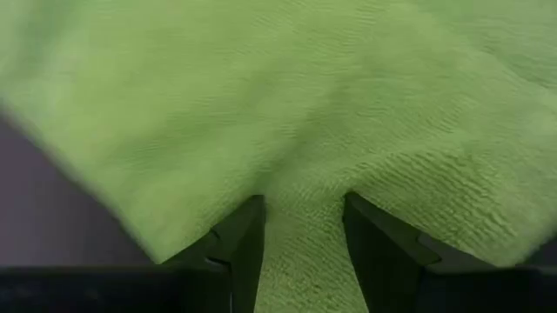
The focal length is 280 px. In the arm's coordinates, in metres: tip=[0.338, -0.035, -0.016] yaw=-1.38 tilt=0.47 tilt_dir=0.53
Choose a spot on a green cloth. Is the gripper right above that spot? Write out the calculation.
Green cloth: at (200, 103)
Going straight down, the gripper lands at: (307, 205)
Offset right in the image ~ -0.042 m
Offset up in the image ~ 0.041 m
Image right, in the arm's axes = (cos(yaw), sin(yaw)) = (cos(-1.38), sin(-1.38)) = (0.190, -0.982)
Image up, in the arm's axes = (-sin(yaw), cos(yaw)) = (0.982, 0.190)
Move = offset right * image right + offset up * image up = -0.042 * (0.190, -0.982) + 0.041 * (0.982, 0.190) = (0.032, 0.049) m
New position = tip + move = (0.338, -0.035) + (0.032, 0.049) = (0.370, 0.014) m
Length of the move = sqrt(0.032**2 + 0.049**2) = 0.059 m
Lined up (within 0.02 m)? 0.059 >= 0.02, so no
